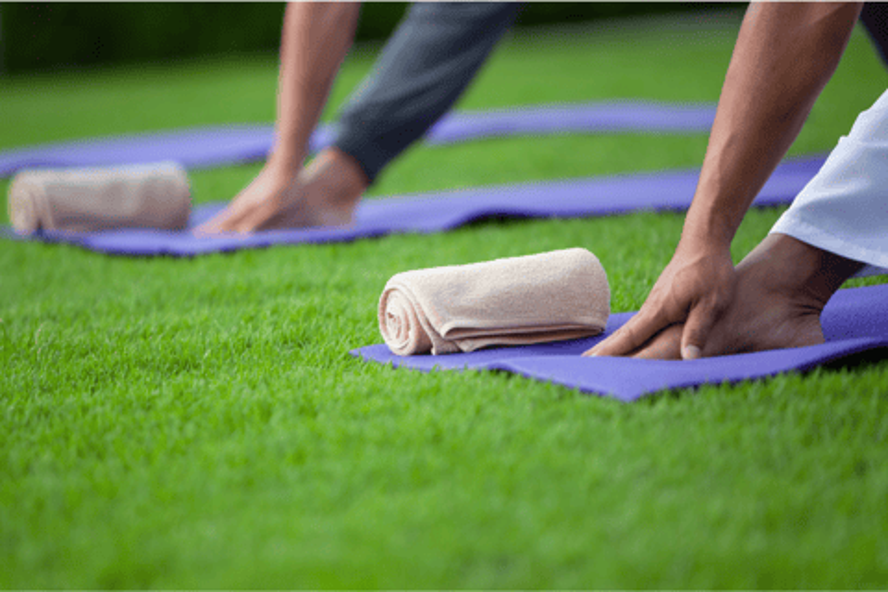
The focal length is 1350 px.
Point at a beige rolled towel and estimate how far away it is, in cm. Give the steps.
Location: (496, 304)
Edges: (380, 319), (609, 289)
Size in pixels = √((609 − 380)² + (319 − 289)²) = 231 px
Actual size ≈ 23.0 cm
Depth = focal length × actual size / size in pixels = 1350 × 23.0 / 231 = 134.4 cm
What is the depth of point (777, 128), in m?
1.301
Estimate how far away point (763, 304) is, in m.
1.296
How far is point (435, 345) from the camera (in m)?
1.329
